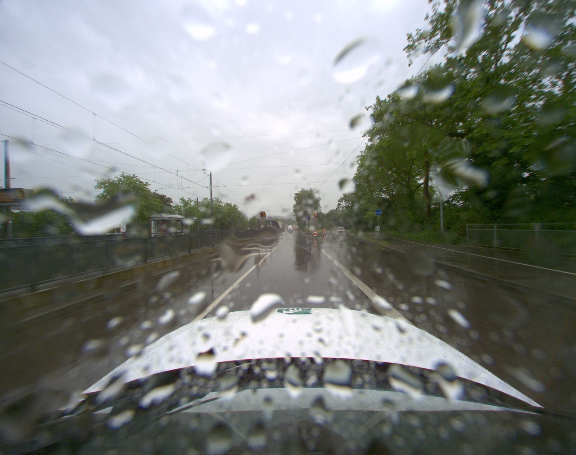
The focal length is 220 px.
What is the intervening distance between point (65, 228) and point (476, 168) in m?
43.8

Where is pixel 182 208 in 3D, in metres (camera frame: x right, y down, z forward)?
(-29.67, -4.65, 58.17)

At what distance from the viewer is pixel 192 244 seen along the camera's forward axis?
9939mm

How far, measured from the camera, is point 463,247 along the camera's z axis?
40.1 feet

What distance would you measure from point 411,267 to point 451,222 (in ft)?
40.7

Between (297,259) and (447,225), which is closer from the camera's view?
(447,225)

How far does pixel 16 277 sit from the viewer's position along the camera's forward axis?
3692 mm

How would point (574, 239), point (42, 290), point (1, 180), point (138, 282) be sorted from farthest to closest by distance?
point (1, 180), point (574, 239), point (138, 282), point (42, 290)

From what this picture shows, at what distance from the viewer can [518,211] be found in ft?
35.0

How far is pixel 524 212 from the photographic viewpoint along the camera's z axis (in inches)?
417

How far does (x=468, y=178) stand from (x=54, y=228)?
43.3 metres

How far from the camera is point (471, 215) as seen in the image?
14.2 m

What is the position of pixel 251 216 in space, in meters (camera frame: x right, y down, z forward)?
(-5.30, -1.26, 28.51)

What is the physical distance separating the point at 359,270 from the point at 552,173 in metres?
11.8

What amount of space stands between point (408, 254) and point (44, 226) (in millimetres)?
40320

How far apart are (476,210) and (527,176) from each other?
2.63 meters

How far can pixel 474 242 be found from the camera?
13.0 metres

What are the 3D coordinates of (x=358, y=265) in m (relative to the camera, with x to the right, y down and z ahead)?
(2.60, 1.52, 8.41)

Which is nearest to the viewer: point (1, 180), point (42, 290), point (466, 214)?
point (42, 290)

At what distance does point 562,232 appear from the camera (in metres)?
8.27

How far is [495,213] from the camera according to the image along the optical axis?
39.2ft

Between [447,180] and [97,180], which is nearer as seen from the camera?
[447,180]

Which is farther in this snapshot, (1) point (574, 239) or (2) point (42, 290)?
(1) point (574, 239)
